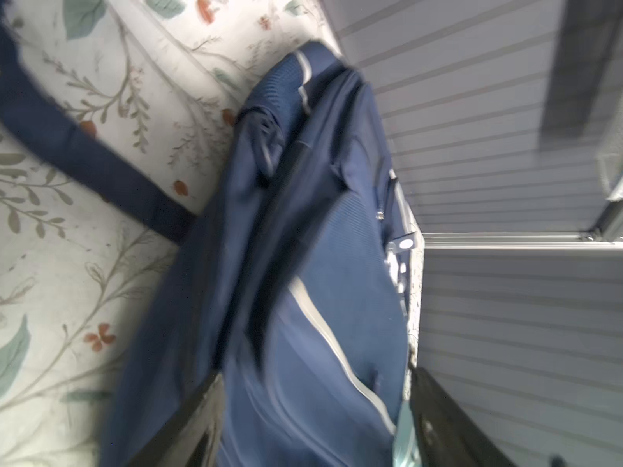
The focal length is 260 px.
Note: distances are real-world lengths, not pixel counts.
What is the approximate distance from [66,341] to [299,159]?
0.163 metres

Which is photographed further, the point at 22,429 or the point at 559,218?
the point at 559,218

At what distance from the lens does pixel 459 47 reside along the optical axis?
388 millimetres

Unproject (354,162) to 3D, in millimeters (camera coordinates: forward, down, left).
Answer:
(224, -57, -37)

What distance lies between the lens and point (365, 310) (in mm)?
233

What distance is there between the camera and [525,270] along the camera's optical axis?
74.0cm

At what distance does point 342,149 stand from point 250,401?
0.178 m

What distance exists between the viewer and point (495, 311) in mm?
741

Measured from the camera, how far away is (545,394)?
62.6cm

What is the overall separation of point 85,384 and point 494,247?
954 mm

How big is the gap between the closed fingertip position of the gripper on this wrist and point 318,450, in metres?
0.124

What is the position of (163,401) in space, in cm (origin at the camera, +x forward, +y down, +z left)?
(13.7, 8.1, 7.6)

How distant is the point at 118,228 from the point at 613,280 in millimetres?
997

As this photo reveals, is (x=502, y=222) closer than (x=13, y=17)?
No

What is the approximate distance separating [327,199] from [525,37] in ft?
1.310

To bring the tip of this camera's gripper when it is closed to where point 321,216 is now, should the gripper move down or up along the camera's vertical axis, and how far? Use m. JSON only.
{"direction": "up", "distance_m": 0.062}

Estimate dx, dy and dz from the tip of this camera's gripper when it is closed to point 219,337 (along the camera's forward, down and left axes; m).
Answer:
(0.045, 0.000, 0.049)

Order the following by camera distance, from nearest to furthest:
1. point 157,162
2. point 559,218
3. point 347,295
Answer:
point 157,162 → point 347,295 → point 559,218

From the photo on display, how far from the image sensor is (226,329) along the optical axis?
14.1 centimetres

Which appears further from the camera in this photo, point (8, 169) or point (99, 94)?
point (99, 94)

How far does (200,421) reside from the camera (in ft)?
0.252

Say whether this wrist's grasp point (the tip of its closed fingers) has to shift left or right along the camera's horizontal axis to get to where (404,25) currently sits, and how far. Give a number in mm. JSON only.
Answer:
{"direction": "right", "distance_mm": 136}

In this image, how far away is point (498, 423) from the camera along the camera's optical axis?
650 millimetres

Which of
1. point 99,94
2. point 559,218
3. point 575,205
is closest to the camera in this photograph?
point 99,94

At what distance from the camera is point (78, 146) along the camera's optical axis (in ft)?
0.466

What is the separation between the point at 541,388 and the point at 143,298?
2.873ft

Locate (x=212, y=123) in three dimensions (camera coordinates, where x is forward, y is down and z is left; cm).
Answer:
(20.9, -8.2, 7.9)
